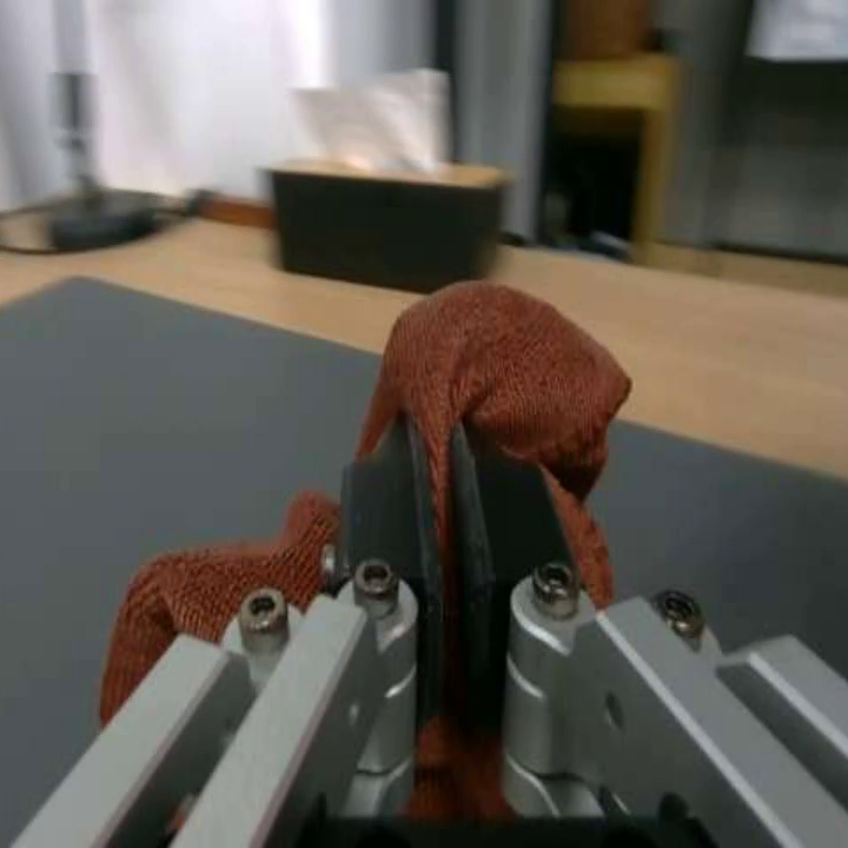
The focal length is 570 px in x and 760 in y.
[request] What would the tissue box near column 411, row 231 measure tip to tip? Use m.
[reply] It's about 0.228 m long.
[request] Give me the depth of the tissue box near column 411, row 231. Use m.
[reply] 0.536 m from the camera.
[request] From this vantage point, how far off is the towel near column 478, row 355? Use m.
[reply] I'd say 0.134 m.
